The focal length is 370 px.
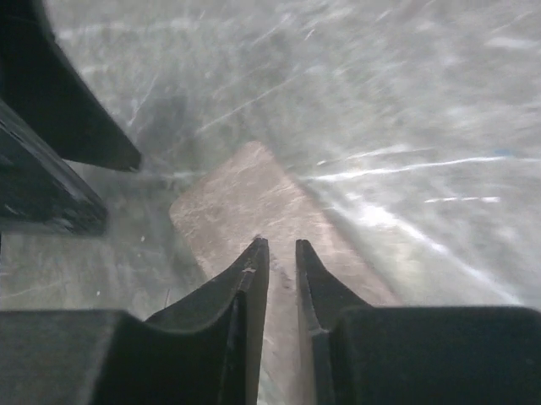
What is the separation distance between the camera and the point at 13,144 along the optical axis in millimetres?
124

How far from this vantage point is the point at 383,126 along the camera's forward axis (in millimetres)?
217

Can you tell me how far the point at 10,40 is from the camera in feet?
0.636

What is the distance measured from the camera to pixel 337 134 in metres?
0.225

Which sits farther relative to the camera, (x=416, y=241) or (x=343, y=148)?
(x=343, y=148)

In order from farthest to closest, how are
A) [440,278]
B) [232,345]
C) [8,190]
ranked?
[440,278] → [8,190] → [232,345]

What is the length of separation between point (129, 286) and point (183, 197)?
77 mm

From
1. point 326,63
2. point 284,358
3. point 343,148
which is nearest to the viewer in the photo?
point 284,358

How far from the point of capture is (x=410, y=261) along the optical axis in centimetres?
18.9

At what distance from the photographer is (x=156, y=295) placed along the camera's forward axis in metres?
0.229

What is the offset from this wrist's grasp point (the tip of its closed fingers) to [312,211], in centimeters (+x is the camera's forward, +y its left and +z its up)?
(2.8, -1.6, 1.4)

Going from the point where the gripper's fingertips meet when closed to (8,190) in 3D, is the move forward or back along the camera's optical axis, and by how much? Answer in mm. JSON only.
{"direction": "back", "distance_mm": 20}

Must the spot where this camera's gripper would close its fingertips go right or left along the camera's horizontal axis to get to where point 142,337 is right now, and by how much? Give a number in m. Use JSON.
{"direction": "left", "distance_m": 0.018}

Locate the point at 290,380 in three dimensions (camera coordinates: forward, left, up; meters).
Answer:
(0.159, -0.009, -0.077)

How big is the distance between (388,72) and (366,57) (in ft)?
0.063

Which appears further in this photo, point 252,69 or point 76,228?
point 252,69

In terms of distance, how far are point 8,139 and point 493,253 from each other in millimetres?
210

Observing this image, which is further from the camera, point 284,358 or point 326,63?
point 326,63

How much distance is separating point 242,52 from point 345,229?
0.506 feet

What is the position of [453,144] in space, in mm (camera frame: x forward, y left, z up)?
(200, -104, 33)

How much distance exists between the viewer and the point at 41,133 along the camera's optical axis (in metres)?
0.212

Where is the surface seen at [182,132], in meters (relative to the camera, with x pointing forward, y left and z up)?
(0.264, 0.062, 0.050)

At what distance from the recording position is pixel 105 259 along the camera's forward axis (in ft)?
0.820

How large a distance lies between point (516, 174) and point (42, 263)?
0.306 meters

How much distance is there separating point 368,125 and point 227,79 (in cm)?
10.9

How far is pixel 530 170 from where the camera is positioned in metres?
0.183

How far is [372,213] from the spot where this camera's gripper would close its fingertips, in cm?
7.7
